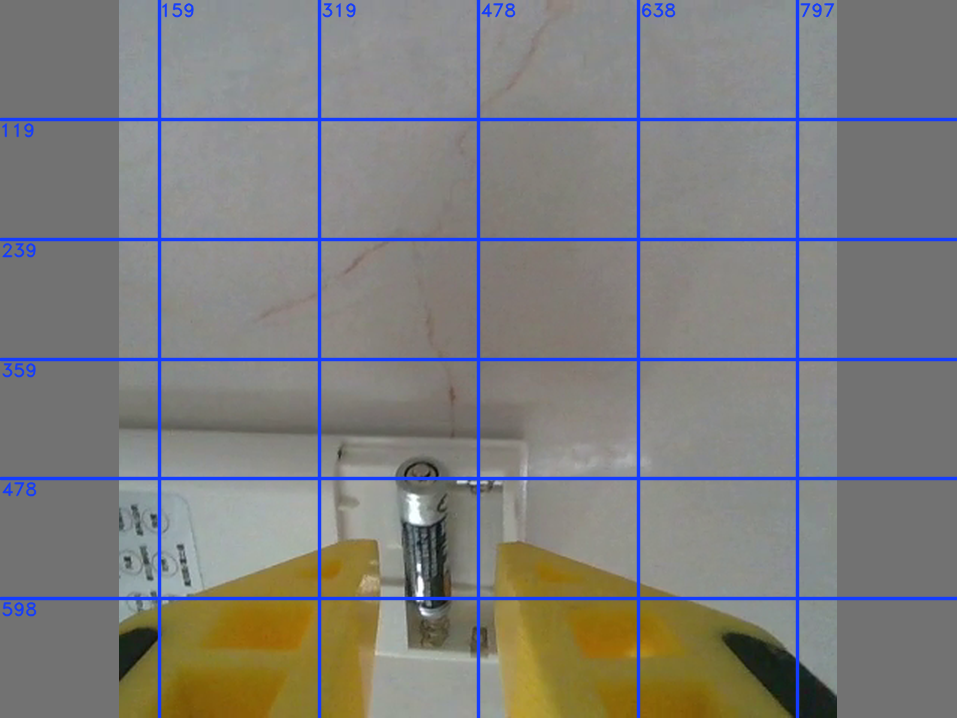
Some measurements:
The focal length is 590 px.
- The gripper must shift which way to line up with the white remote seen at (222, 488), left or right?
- left
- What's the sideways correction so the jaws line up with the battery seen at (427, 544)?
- left by 0.2 cm
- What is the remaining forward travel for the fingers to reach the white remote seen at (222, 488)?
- approx. 2.8 cm
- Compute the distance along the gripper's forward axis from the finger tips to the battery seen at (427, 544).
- approx. 2.1 cm
